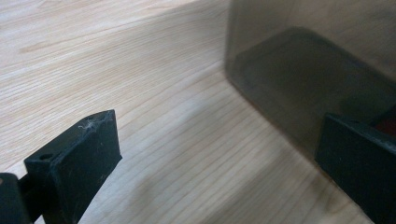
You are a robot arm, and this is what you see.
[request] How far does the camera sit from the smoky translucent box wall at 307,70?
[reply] approx. 177 mm
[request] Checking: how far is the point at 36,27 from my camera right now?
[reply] approx. 180 mm
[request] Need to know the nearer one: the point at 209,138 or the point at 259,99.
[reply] the point at 209,138
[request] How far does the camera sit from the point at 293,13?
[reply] approx. 226 mm
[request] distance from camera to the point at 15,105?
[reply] approx. 136 mm
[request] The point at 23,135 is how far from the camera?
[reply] approx. 125 mm
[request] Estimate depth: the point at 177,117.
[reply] approx. 141 mm
